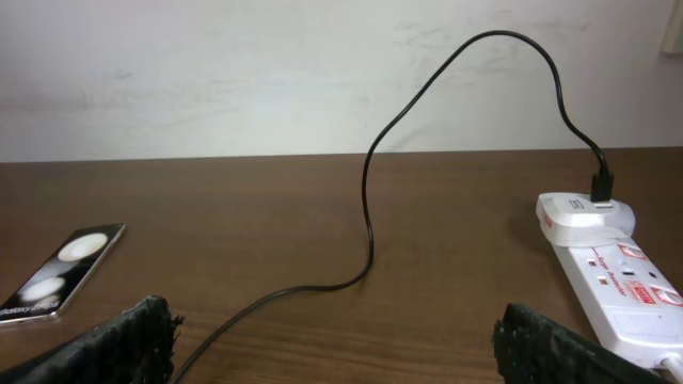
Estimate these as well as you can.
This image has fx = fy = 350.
<question>What's the extra depth of the point at 206,113 beyond the point at 231,361 in cm?</question>
<answer>about 36.8 cm</answer>
<question>Where along the depth axis is the point at 346,179, counting from the camera in cm?</question>
<answer>about 54.3 cm</answer>
<question>How far into the scene is the point at 50,80, counting from the camera in cm?</question>
<answer>about 68.0 cm</answer>
<question>Which would the camera see as farther away: the point at 512,266 or the point at 47,136?</question>
<answer>the point at 47,136</answer>
<question>What is the depth value of the point at 47,176 in cm?</question>
<answer>about 70.1 cm</answer>
<question>Using depth, how far is the point at 512,266 from the point at 231,361 in cm?</question>
<answer>about 27.5 cm</answer>
